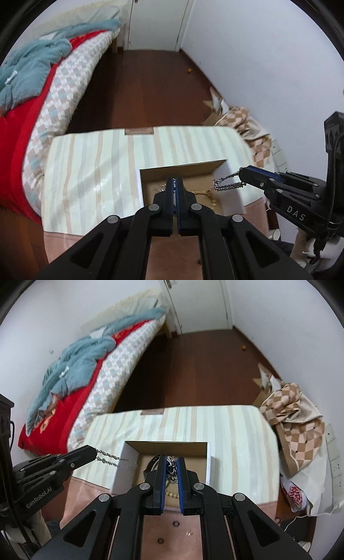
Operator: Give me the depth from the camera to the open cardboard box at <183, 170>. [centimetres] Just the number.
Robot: 24.4
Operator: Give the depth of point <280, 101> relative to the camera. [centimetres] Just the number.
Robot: 58.4
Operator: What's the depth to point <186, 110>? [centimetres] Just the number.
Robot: 107.6
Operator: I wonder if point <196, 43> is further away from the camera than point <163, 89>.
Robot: Yes
